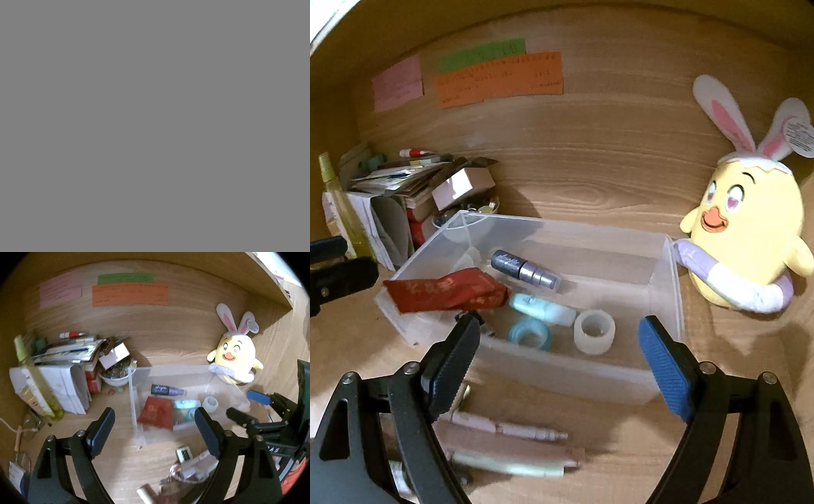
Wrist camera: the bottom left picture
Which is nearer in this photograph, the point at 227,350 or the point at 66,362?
the point at 66,362

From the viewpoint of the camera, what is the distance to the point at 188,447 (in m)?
0.192

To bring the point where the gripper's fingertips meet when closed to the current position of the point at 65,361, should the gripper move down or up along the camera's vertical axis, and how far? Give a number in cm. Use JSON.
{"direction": "up", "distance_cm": 6.7}

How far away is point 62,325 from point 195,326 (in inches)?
16.37

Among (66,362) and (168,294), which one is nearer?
(66,362)

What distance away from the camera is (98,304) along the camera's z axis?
24.4cm

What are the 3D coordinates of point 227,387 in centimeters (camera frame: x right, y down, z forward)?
(20.1, 3.0, 28.1)

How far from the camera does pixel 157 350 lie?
14.82 inches

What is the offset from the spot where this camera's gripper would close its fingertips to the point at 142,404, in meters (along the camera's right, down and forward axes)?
(-0.030, 0.033, 0.156)

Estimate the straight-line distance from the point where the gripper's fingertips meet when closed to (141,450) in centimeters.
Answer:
12.9

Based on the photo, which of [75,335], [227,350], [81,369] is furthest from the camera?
[227,350]

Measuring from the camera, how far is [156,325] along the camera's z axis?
1.064ft

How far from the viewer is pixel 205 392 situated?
1.105 feet

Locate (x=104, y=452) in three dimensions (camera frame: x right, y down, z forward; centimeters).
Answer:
(-9.7, 14.6, 18.4)

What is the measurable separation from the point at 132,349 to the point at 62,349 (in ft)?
0.682

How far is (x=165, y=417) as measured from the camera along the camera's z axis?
0.195 metres

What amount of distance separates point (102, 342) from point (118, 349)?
0.243ft

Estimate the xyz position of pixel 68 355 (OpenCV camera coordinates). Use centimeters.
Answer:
(-17.3, -4.5, 19.2)

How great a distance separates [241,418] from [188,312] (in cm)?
31.9

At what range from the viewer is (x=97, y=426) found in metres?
0.078

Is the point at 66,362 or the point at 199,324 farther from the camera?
the point at 199,324

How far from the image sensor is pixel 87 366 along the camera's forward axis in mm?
236

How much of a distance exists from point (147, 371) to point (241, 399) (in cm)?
24.6

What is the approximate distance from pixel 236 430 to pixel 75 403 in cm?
39.5

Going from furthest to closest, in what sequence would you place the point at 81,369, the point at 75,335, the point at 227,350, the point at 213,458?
the point at 227,350 → the point at 75,335 → the point at 81,369 → the point at 213,458

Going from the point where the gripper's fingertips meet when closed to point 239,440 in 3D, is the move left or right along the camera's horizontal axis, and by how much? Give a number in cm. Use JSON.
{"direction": "right", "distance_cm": 6.1}

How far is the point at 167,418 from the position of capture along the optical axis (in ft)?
0.630
